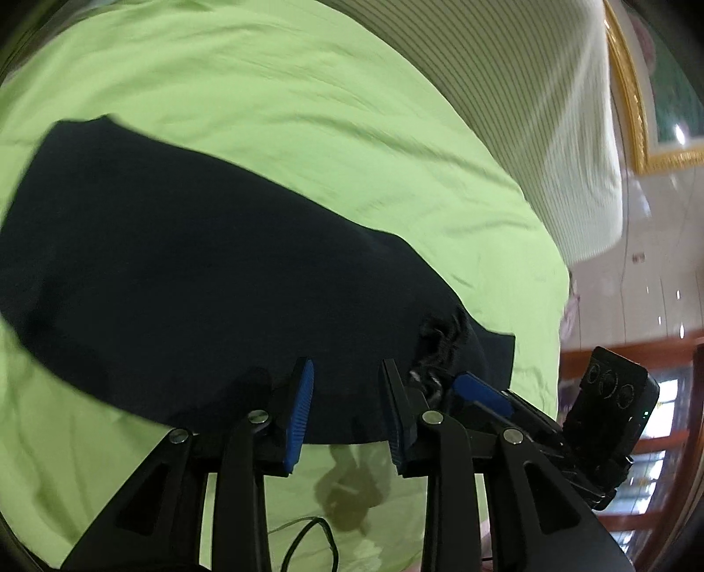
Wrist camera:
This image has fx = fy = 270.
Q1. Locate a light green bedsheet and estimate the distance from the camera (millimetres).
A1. x=286, y=110, 176 millimeters

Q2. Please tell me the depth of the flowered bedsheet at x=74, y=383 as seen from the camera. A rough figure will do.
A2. No flowered bedsheet in view

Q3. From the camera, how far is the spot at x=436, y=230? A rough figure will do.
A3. Around 263 millimeters

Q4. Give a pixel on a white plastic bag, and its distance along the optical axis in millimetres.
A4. Not in view

